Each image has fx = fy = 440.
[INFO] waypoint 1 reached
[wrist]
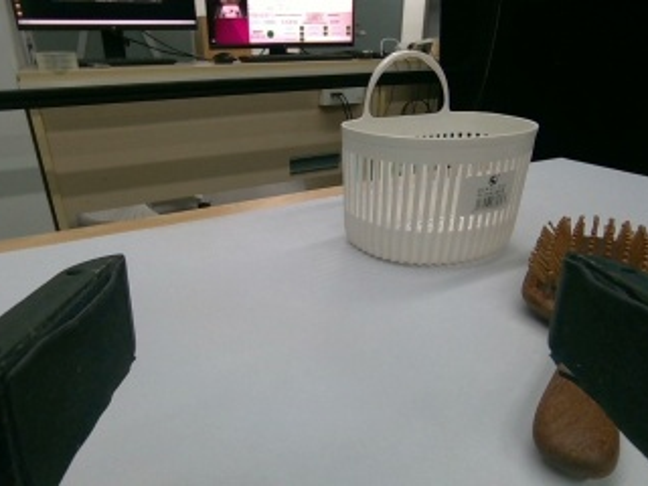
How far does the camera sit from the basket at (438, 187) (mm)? That's 322 millimetres.
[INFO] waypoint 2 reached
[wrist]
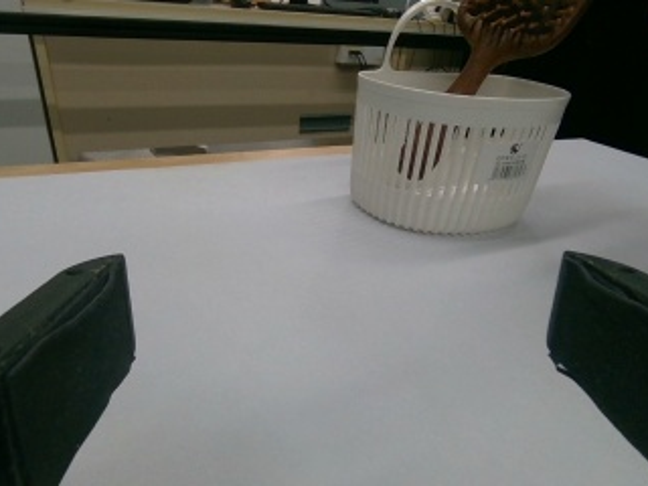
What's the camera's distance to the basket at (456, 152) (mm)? About 301 millimetres from the camera.
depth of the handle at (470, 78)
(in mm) Depth: 354 millimetres.
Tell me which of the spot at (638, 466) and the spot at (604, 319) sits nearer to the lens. Going with the spot at (604, 319).
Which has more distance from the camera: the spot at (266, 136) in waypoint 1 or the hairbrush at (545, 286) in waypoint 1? The spot at (266, 136) in waypoint 1, I'd say.
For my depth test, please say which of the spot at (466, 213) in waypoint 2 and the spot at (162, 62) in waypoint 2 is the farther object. The spot at (162, 62) in waypoint 2 is the more distant one.
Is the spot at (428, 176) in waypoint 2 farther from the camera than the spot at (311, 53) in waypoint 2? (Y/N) N
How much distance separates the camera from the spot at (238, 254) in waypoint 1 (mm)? It's roughly 373 millimetres from the lens.
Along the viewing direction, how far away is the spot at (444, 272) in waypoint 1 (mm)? Looks like 347 millimetres.
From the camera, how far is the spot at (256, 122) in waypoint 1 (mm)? Estimated at 1498 millimetres.
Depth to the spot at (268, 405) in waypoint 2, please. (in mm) It's 181 millimetres away.
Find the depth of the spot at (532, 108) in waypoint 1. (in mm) Its depth is about 1242 millimetres.
